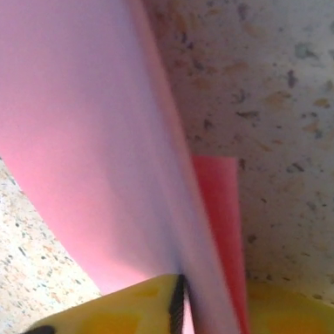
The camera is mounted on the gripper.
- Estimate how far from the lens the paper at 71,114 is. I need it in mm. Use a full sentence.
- From where the picture was taken, the paper at 71,114 is about 88mm away.
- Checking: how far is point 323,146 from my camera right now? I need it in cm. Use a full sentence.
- The camera is separated from point 323,146 by 5.8cm.
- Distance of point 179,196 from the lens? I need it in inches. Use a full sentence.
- Point 179,196 is at a depth of 3.0in.
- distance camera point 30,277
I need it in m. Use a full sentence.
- Point 30,277 sits 0.151m from the camera.
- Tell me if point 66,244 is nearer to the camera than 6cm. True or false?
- False.
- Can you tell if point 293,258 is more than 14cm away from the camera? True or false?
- False.
